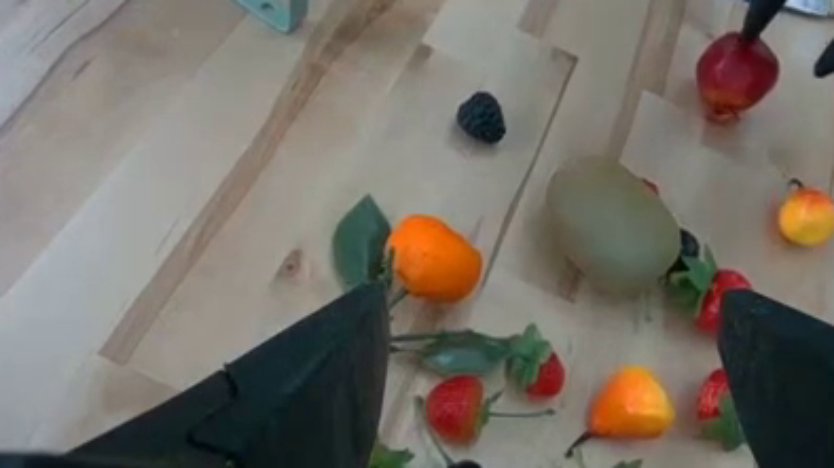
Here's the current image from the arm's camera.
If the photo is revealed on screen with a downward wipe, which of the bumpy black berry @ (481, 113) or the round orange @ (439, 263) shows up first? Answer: the bumpy black berry
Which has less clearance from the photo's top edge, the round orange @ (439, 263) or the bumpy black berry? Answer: the bumpy black berry
